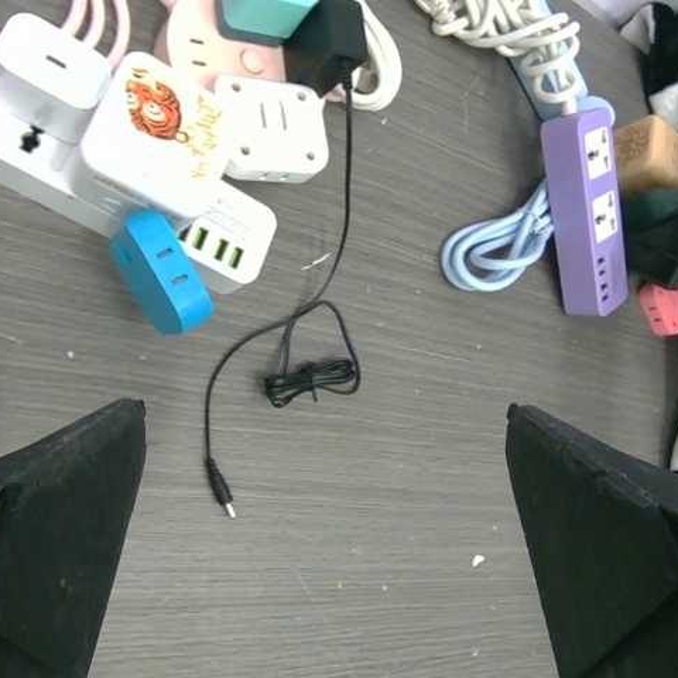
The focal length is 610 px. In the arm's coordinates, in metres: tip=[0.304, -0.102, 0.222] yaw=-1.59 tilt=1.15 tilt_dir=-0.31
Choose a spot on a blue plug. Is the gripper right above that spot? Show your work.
Blue plug: pixel (158, 270)
Where the gripper would land: (121, 441)
Gap right in the picture: about -0.008 m (measured in the arm's xy plane; from this camera angle, the point appears right of the landing spot)
Gap up in the picture: about 0.069 m
Picture right, in the arm's axes = (cos(yaw), sin(yaw)) = (cos(-1.59), sin(-1.59)) = (-0.019, -1.000)
Picture up, in the arm's axes = (-sin(yaw), cos(yaw)) = (1.000, -0.019)
Move = gap right * picture right + gap up * picture up = -0.008 * (-0.019, -1.000) + 0.069 * (1.000, -0.019) = (0.069, 0.007) m
Target = tip + move = (0.304, -0.102) + (0.069, 0.007) = (0.373, -0.095) m
Distance to move = sqrt(0.069^2 + 0.007^2) = 0.069 m
Lined up (within 0.02 m)? 0.069 >= 0.02, so no
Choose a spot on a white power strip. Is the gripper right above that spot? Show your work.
White power strip: pixel (95, 149)
Where the gripper would land: (121, 441)
Gap right in the picture: about -0.039 m
Gap up in the picture: about 0.112 m
Picture right, in the arm's axes = (cos(yaw), sin(yaw)) = (cos(-1.59), sin(-1.59)) = (-0.019, -1.000)
Picture up, in the arm's axes = (-sin(yaw), cos(yaw)) = (1.000, -0.019)
Move = gap right * picture right + gap up * picture up = -0.039 * (-0.019, -1.000) + 0.112 * (1.000, -0.019) = (0.113, 0.037) m
Target = tip + move = (0.304, -0.102) + (0.113, 0.037) = (0.417, -0.065) m
Distance to move = sqrt(0.113^2 + 0.037^2) = 0.119 m
Lined up (within 0.02 m)? 0.119 >= 0.02, so no
